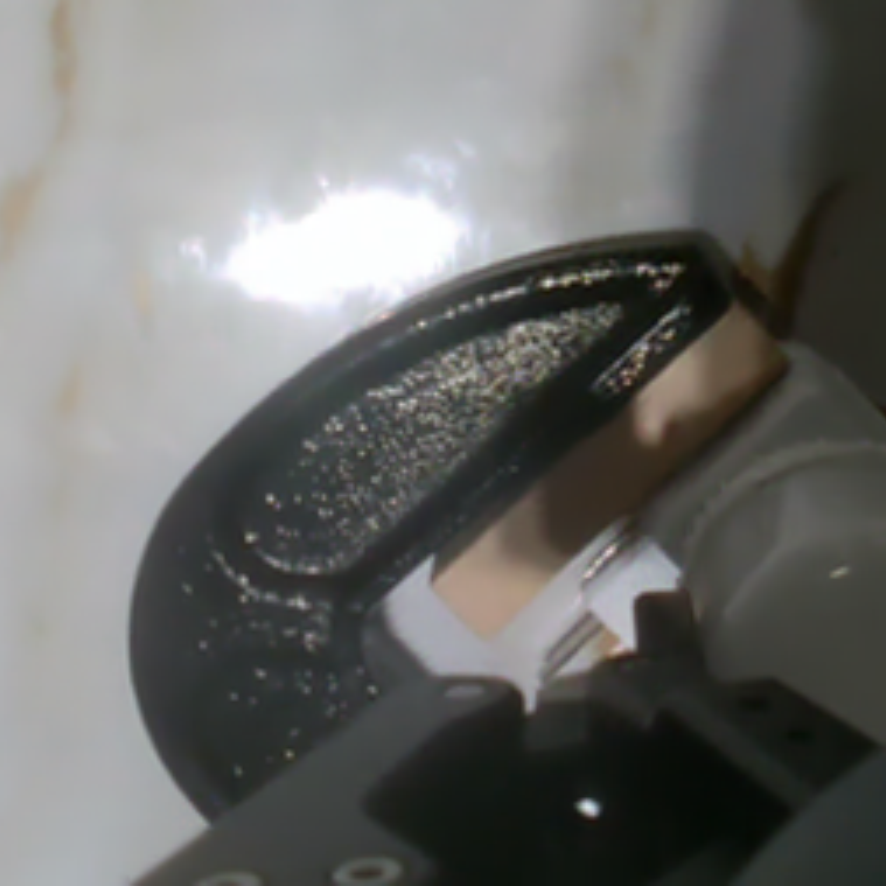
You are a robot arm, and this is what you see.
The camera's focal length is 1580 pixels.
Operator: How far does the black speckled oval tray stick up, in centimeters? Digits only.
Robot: 1.9
